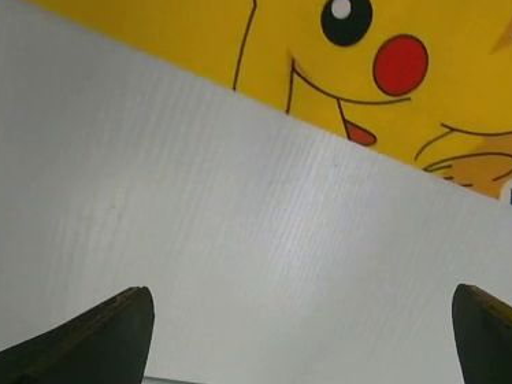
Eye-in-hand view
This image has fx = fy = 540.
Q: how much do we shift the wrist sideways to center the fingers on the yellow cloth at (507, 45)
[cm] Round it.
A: 12 centimeters to the right, more or less.
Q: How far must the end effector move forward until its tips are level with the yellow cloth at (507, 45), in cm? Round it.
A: 21 centimeters more.
